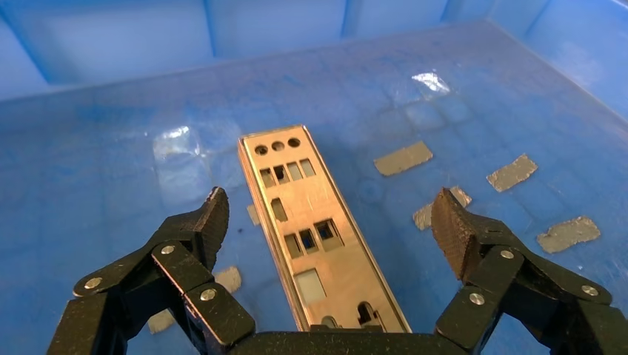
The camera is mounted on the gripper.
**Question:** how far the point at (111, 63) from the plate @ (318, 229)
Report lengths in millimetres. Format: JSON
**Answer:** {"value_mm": 212}

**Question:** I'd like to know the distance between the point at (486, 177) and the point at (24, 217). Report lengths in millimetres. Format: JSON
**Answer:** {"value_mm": 298}

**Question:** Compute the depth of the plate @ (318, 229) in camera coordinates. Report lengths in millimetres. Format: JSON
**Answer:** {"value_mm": 171}

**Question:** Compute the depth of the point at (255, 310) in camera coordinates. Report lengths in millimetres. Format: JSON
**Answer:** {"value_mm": 168}

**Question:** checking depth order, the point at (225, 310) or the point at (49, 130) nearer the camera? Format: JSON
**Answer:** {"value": "point at (225, 310)"}

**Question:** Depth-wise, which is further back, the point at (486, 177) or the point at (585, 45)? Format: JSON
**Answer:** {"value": "point at (585, 45)"}

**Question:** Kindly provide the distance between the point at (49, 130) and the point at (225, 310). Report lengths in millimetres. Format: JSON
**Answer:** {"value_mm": 229}

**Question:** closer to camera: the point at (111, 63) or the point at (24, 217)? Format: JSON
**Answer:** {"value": "point at (24, 217)"}

